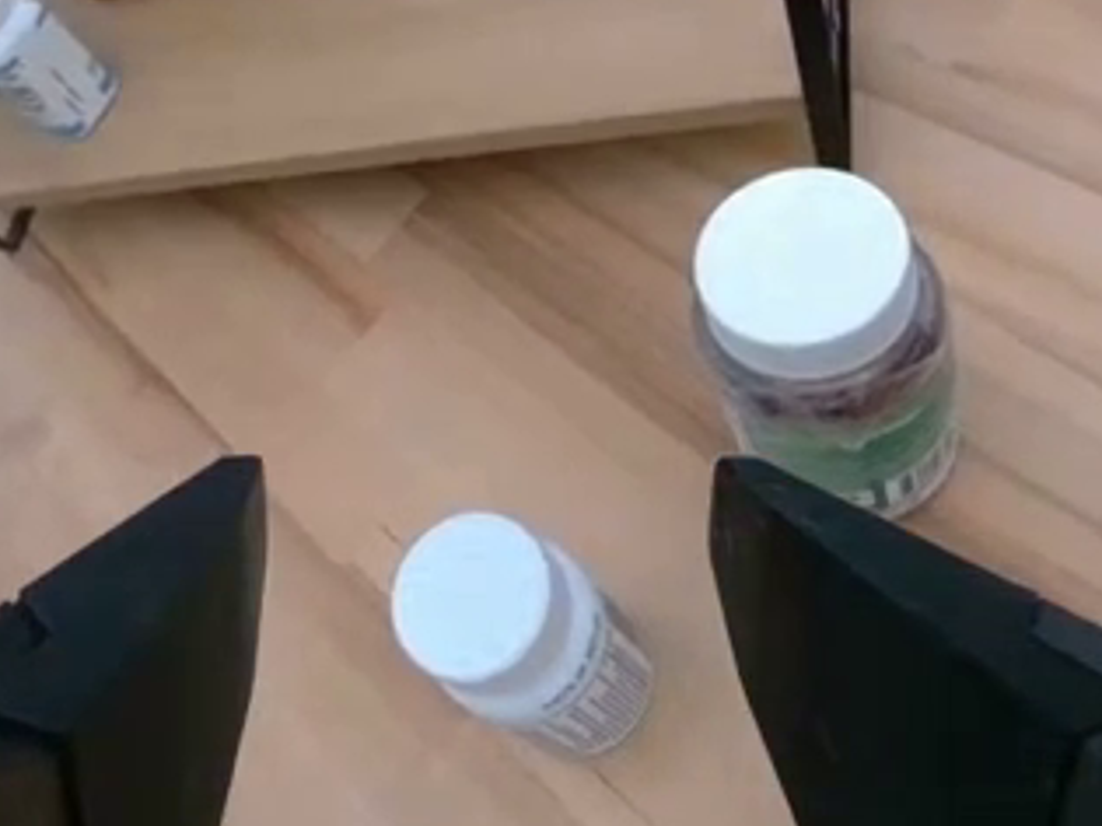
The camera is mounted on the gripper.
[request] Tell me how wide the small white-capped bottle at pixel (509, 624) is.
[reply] I'd say 46 millimetres.
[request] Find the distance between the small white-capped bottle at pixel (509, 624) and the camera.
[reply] The camera is 280 millimetres from the small white-capped bottle at pixel (509, 624).
